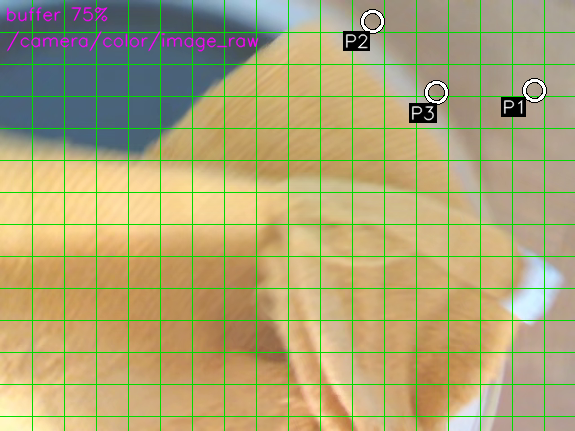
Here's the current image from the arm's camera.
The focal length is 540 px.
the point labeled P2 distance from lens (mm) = 213
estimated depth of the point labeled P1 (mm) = 217
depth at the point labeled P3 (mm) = 213
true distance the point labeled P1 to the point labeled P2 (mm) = 70
